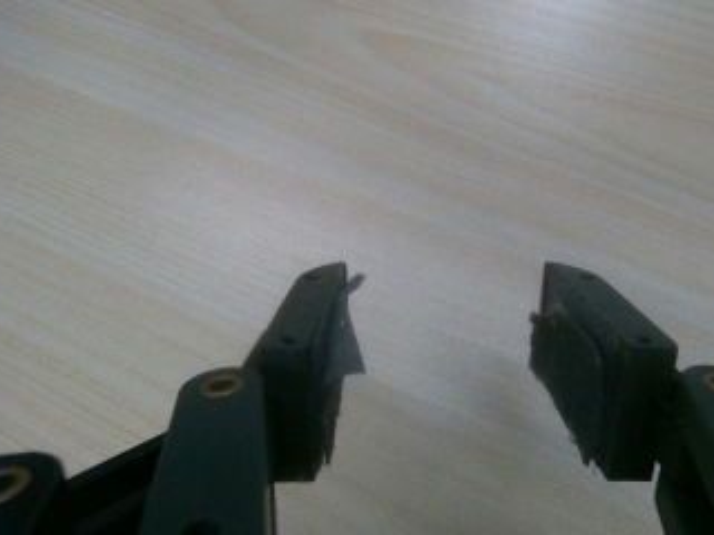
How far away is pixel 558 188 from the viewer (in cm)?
14.9

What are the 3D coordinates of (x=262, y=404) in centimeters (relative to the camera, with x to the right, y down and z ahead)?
(-1.2, 1.8, 6.4)

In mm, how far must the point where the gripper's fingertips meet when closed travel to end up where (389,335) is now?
33

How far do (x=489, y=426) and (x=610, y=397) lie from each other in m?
0.061

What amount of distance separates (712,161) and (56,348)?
211 mm

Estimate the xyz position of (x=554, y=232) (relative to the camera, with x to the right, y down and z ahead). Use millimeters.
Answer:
(61, -11, 144)

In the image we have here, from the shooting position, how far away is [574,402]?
8.2 cm

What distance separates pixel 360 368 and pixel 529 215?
0.070 meters

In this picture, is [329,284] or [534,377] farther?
[534,377]

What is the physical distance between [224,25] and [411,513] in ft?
0.602

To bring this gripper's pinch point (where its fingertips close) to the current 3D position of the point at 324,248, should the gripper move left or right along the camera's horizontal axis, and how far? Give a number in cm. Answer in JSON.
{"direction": "left", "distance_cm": 2.9}

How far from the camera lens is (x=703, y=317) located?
0.128 metres

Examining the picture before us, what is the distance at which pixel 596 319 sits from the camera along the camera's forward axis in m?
0.075

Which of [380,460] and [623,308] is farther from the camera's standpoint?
[380,460]

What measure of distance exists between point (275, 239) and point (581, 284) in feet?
0.320

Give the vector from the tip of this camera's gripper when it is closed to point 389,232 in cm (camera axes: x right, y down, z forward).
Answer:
(-0.9, -1.7, 4.0)

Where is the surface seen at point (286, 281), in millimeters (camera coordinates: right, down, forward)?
(-21, 4, 150)

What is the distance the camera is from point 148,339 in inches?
5.86

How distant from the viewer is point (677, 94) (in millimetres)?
155

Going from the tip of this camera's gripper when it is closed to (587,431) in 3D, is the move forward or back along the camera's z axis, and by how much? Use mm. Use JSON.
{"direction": "back", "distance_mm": 35}

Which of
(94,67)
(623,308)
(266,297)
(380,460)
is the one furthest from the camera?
(94,67)

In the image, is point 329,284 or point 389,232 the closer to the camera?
point 329,284

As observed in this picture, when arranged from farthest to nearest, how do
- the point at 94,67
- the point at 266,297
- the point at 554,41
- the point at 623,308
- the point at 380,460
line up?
the point at 94,67
the point at 554,41
the point at 266,297
the point at 380,460
the point at 623,308

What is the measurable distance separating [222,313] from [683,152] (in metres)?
0.154

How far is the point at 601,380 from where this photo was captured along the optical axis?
71 mm

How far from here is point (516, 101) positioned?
0.162 meters

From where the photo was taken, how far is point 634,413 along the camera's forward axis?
0.225 feet
